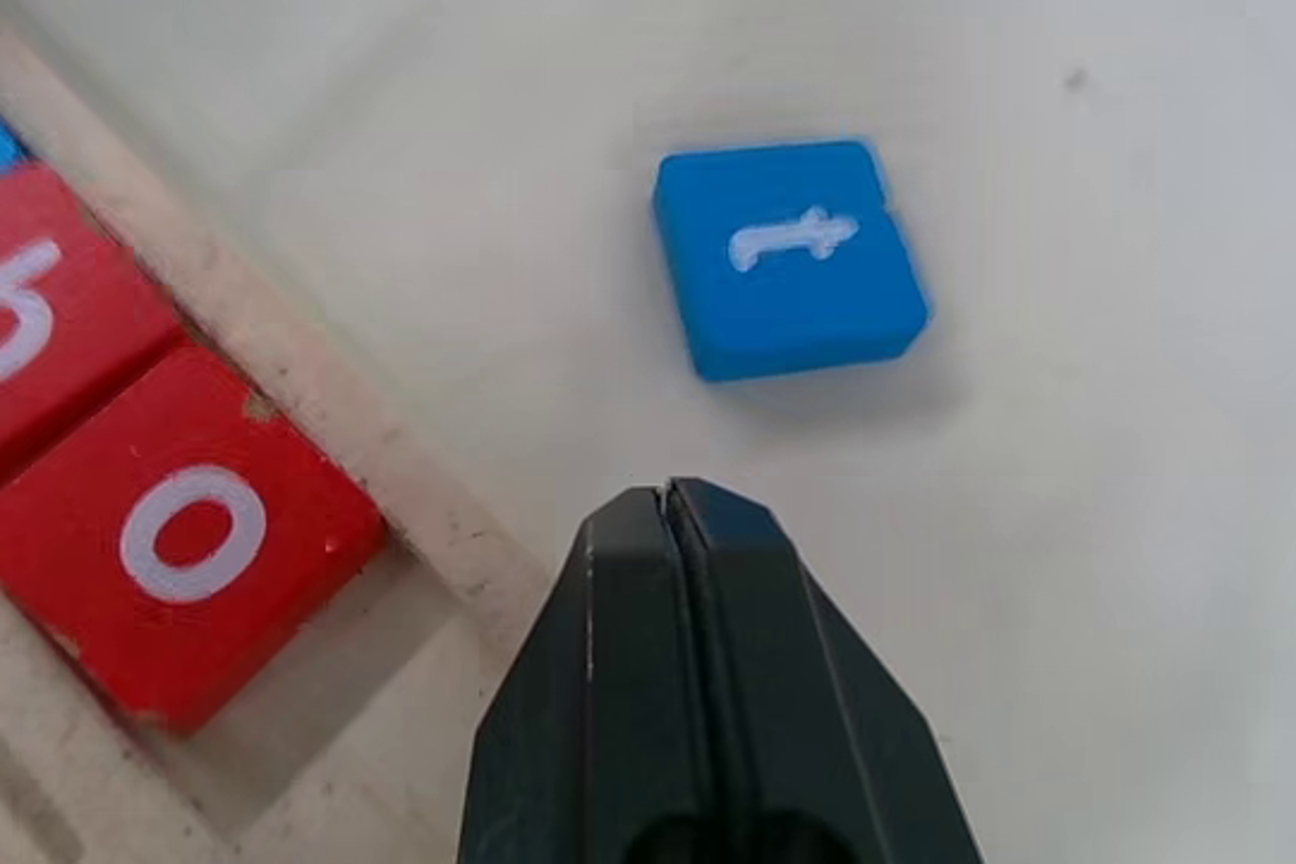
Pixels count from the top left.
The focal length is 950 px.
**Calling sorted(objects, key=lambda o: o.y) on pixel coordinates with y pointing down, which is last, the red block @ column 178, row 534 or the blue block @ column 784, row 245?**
The red block.

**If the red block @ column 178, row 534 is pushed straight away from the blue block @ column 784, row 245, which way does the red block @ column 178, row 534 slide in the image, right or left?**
Left.

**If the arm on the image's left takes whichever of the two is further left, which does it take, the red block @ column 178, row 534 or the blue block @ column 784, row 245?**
The red block.

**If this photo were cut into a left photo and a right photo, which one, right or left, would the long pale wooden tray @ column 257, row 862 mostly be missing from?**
Right.

